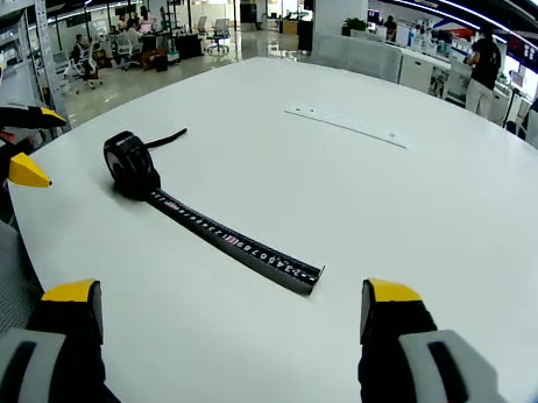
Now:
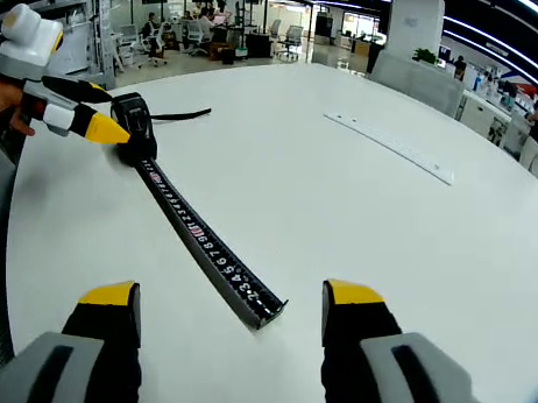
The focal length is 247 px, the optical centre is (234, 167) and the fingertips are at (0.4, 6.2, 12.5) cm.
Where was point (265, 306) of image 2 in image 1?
[309, 276]
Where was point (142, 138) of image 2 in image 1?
[146, 172]
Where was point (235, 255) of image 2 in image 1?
[272, 248]
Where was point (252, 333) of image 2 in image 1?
[307, 298]
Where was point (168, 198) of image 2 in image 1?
[193, 220]
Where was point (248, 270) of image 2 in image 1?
[286, 256]
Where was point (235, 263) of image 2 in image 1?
[274, 254]
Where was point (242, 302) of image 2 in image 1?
[293, 279]
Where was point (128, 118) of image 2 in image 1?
[131, 158]
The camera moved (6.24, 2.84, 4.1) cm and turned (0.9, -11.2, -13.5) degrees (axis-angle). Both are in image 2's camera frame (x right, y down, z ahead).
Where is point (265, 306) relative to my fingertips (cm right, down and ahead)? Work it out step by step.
Same point in image 1: (309, 276)
Lens distortion: significant, but it mostly cancels in the depth
Corrected for the turn = (309, 276) rotated by (-0.9, 11.2, 13.5) degrees = (335, 310)
Parallax in x = 335 − 265 = 70 px
Pixels from centre = 335 − 234 = 101 px
Depth = (focal length × move right − pixels from centre × move ahead) / parallax = (247 × 6.24 − 101 × 4.1) / 70 = (1541.28 − 414.1) / 70 = 1127.18 / 70 = 16.1 cm
Right of the camera ≈ 2.3 cm
Down from the camera ≈ 10.3 cm
From the fingertips = (right, down, depth) − fingertips = (2.3, 10.3, 16.1) − (0.4, 6.2, 12.5) = (1.9, 4.1, 3.6) cm
If I closed now, would that point be between the fingertips? no
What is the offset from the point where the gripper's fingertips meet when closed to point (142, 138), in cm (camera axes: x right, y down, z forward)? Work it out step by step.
Same point in image 1: (146, 172)
Lens distortion: small
Corrected for the turn = (146, 172) rotated by (-0.9, 11.2, 13.5) degrees = (198, 161)
Parallax in x = 198 − 142 = 56 px
Pixels from centre = 198 − 234 = -36 px
Depth = (focal length × move right − pixels from centre × move ahead) / parallax = (247 × 6.24 − (-36) × 4.1) / 56 = (1541.28 − (-147.6)) / 56 = 1688.88 / 56 = 30.2 cm
Right of the camera ≈ -11.8 cm
Down from the camera ≈ -3.9 cm
From the fingertips = (right, down, depth) − fingertips = (-11.8, -3.9, 30.2) − (0.4, 6.2, 12.5) = (-12.2, -10.1, 17.7) cm
If I closed now, would that point be between the fingertips? no
